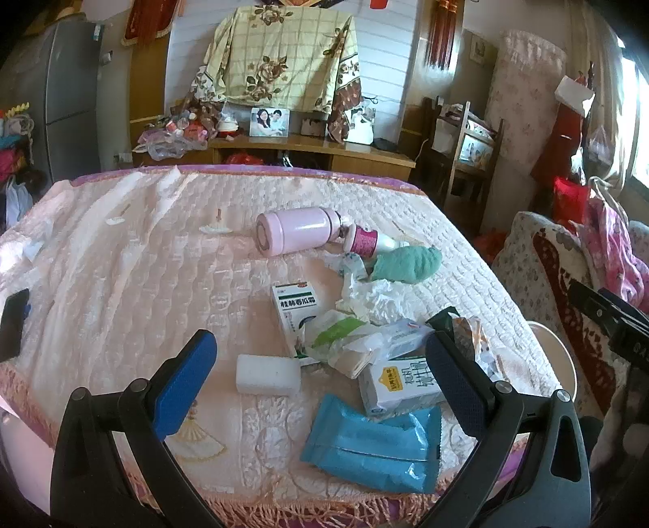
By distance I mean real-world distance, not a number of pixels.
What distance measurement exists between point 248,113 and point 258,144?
303 mm

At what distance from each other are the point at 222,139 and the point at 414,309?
146.8 cm

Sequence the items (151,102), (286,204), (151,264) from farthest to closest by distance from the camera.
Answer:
(151,102)
(286,204)
(151,264)

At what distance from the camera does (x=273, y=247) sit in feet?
1.180

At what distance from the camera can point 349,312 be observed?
260mm

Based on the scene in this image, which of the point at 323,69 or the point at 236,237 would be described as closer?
the point at 236,237

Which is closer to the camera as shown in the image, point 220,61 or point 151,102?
point 220,61

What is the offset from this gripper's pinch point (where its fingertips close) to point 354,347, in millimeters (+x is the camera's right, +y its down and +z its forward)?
(27, 33, 66)

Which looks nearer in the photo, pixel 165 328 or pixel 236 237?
pixel 165 328

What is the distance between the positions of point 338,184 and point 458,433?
68.3cm

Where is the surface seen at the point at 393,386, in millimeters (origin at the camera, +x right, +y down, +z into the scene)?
(66, 111, 204)

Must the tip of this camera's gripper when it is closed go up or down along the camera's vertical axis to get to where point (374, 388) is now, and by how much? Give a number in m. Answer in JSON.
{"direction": "down", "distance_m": 0.075}

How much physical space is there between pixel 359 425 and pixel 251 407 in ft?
0.340

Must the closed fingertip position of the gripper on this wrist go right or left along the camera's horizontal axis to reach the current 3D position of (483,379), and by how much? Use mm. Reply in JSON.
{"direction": "right", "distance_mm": 56}

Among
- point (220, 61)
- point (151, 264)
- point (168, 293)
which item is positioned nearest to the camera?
point (168, 293)

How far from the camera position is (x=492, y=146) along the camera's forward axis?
1.245 meters

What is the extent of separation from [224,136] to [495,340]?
162.1 cm

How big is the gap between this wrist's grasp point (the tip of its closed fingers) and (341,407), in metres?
0.125

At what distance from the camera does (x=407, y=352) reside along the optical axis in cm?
24.3

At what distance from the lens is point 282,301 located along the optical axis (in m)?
0.289

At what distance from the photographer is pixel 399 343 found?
0.775ft

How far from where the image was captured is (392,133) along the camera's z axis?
163.0 cm

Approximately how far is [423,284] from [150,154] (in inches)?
60.13

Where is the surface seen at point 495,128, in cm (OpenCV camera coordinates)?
(121.3, -95.4, 122.4)

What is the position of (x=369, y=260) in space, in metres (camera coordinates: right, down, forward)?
(0.080, -0.009, 0.410)

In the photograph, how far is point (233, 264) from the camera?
1.216ft

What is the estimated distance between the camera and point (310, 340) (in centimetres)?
22.3
